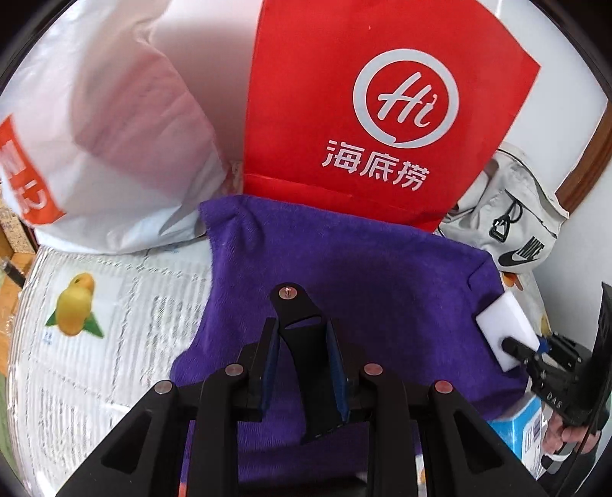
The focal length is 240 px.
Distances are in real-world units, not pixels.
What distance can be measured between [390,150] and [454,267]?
18.1 cm

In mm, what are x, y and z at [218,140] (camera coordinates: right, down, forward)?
(-79, -117, 189)

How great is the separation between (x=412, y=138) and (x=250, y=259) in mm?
164

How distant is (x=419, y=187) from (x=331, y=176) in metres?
0.086

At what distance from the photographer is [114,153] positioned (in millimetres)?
86

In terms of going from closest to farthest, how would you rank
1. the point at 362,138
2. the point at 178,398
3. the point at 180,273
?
the point at 178,398 → the point at 362,138 → the point at 180,273

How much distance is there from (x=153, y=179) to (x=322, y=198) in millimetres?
146

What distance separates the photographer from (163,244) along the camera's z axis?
0.177m

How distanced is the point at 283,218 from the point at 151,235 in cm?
11.3

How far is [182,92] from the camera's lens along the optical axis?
4.49 inches

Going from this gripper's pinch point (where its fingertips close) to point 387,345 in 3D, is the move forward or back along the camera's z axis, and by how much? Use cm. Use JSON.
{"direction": "forward", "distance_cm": 5.9}

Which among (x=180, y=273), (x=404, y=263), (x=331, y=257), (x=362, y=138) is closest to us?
(x=362, y=138)

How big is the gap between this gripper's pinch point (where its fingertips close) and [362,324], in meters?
0.086

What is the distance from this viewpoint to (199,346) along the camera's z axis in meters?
0.126

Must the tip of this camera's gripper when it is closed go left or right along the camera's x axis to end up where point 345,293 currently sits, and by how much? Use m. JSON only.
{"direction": "right", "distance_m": 0.039}

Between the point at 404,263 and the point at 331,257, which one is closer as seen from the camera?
the point at 331,257

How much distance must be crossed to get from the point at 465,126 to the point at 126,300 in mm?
319

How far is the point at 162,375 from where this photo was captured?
13.9 cm

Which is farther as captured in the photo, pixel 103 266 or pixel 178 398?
pixel 103 266

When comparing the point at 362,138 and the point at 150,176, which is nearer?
the point at 150,176

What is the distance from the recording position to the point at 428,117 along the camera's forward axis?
0.132m

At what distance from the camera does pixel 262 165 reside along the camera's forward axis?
187 mm

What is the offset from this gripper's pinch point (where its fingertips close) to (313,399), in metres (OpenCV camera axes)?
(0.006, 0.033, -0.025)

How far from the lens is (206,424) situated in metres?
0.048

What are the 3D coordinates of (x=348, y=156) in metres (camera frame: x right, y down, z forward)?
(0.037, -0.088, 0.173)

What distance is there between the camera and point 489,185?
210mm

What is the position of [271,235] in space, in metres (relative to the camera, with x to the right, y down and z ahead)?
(-0.027, -0.026, 0.203)
